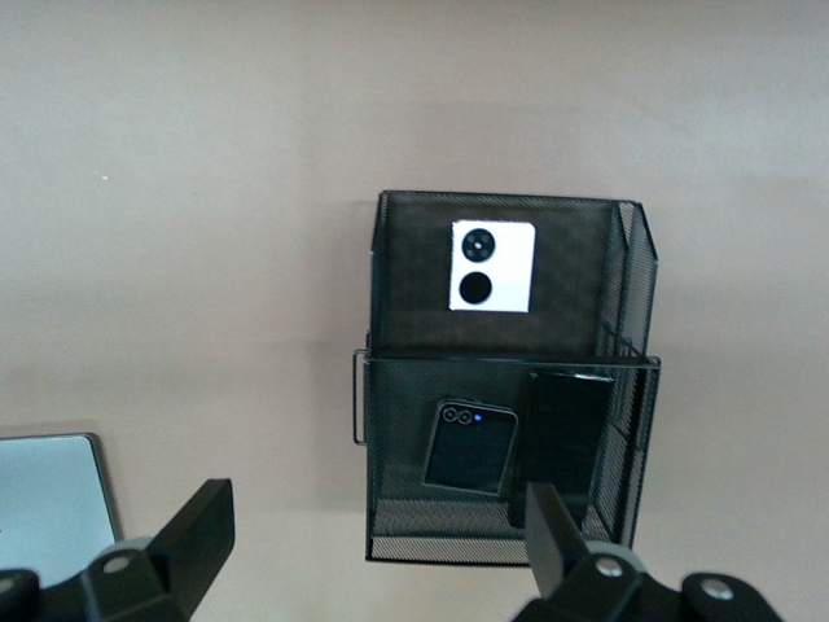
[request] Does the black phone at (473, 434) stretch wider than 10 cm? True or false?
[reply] false
